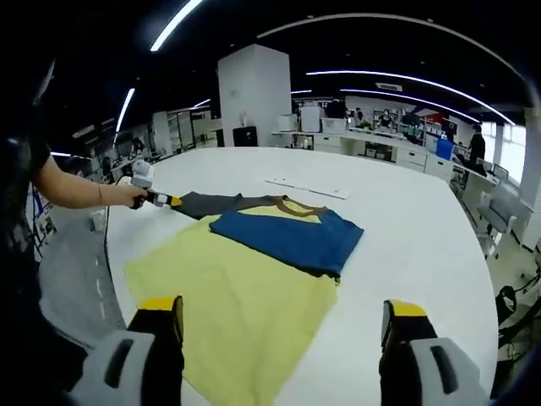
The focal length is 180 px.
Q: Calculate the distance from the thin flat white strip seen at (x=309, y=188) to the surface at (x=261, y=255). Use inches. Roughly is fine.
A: 13
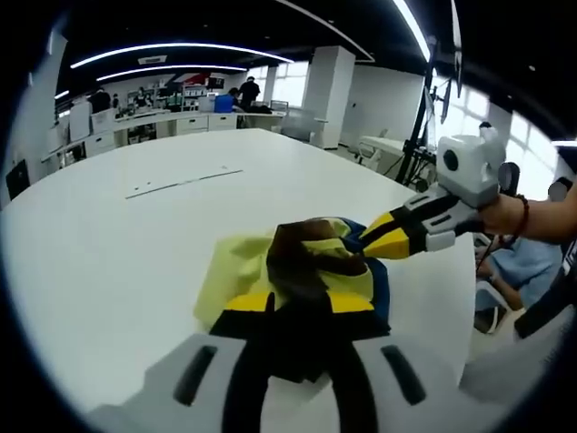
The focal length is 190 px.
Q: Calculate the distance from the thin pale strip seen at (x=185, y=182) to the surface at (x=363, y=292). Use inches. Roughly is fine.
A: 15
